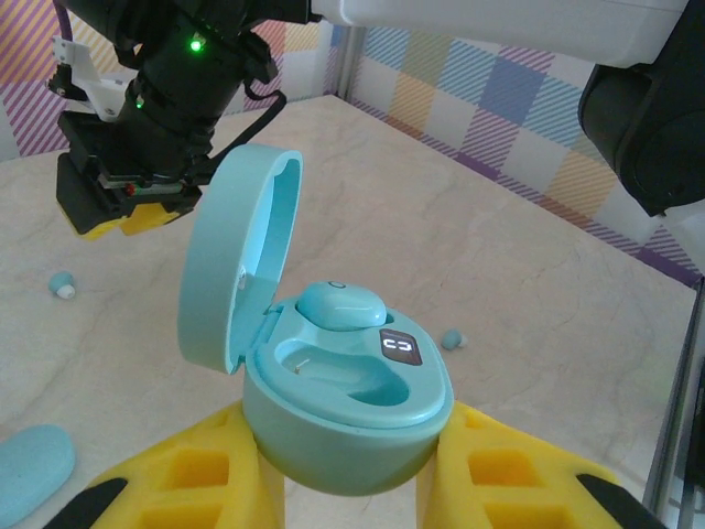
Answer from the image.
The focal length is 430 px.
<question>Suppose a camera move to centre the lid is too small. Which side of centre will the lid still be on, left or right?
a. left b. right</question>
<answer>a. left</answer>
<question>Suppose a sheet of paper hides the photo's right half. Would most of the lid be hidden?
a. no b. yes</question>
<answer>a. no</answer>
<question>Which statement about distance from the camera is false: the lid is nearer or the earbud at (334, 305) is nearer?
a. the earbud is nearer b. the lid is nearer</question>
<answer>a. the earbud is nearer</answer>
<question>Using a camera frame where z increases straight out from the lens, is the z value of the lid larger than that of the earbud at (334, 305)?
a. yes b. no</question>
<answer>b. no</answer>
